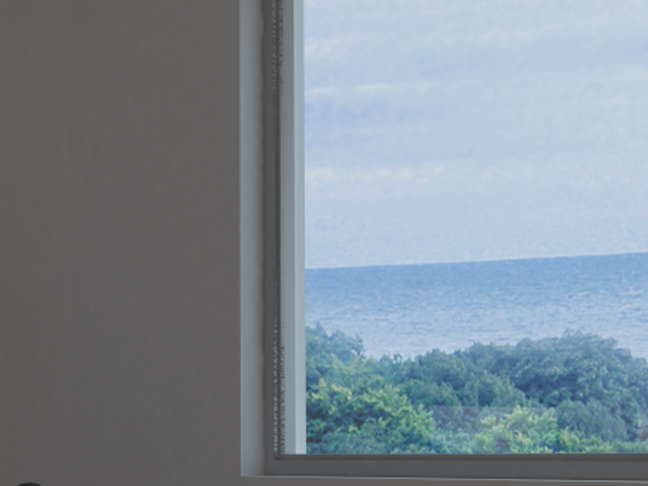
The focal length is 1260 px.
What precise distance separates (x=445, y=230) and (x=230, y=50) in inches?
42.1

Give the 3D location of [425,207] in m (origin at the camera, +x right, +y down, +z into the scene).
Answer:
(0.30, -0.11, 3.80)

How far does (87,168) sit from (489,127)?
180cm

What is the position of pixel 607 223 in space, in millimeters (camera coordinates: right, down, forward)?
(754, -54, 3335)

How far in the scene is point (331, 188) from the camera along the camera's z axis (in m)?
4.10

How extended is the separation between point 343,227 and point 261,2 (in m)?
0.88

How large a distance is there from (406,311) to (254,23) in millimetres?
1181

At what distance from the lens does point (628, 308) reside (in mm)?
3257

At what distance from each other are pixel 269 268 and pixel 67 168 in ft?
3.70

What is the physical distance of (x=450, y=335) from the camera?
3.68 m

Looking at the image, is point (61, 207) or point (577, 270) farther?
point (61, 207)

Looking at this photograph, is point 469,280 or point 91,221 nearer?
point 469,280

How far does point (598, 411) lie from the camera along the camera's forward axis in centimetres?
328

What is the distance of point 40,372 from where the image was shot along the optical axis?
16.2 ft

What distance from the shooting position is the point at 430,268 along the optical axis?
148 inches

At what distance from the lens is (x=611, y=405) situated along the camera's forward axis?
326cm

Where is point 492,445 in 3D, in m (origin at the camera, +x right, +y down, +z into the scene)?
(0.48, 0.57, 3.52)

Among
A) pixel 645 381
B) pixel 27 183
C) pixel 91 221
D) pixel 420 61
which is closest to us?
pixel 645 381

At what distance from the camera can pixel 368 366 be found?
12.8 feet

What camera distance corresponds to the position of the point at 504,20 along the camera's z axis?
144 inches

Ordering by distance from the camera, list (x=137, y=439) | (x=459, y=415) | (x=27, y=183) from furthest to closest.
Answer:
(x=27, y=183) > (x=137, y=439) > (x=459, y=415)

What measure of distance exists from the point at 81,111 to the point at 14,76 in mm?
517

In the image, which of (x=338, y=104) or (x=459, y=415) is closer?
(x=459, y=415)
